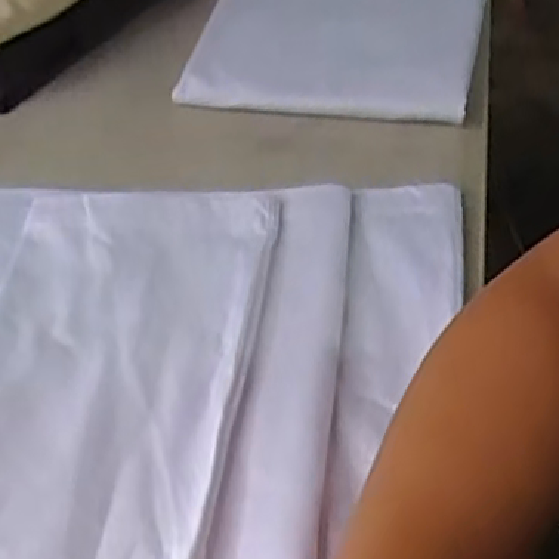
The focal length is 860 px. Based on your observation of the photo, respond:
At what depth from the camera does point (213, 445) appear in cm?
40.9

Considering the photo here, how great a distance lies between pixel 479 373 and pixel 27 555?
8.49 inches

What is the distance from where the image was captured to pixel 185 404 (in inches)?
17.00

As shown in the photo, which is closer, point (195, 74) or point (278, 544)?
point (278, 544)

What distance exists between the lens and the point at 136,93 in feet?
2.49

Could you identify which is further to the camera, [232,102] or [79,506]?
[232,102]

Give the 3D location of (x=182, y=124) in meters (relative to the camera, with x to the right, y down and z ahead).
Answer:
(-0.072, -0.116, 0.655)

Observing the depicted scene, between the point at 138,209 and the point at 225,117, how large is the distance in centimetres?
13.3

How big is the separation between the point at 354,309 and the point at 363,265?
3.5cm

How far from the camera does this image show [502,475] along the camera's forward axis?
299mm

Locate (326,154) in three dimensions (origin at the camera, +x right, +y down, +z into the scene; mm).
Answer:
(33, -86, 600)

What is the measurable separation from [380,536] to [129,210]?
1.040 ft

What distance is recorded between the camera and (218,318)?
1.553 ft

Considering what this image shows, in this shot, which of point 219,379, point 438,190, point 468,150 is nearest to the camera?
point 219,379

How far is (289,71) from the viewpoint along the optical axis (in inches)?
24.93

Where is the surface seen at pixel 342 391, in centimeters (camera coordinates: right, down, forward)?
(3.3, 5.8, 44.2)

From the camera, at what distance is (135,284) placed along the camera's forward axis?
49.9 centimetres

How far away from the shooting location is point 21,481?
1.328ft

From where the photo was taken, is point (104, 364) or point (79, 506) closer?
point (79, 506)

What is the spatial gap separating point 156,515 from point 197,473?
26mm

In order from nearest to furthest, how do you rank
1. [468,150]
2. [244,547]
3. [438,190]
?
1. [244,547]
2. [438,190]
3. [468,150]

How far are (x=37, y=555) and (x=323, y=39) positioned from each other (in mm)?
436

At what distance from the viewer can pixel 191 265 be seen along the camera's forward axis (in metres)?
0.51
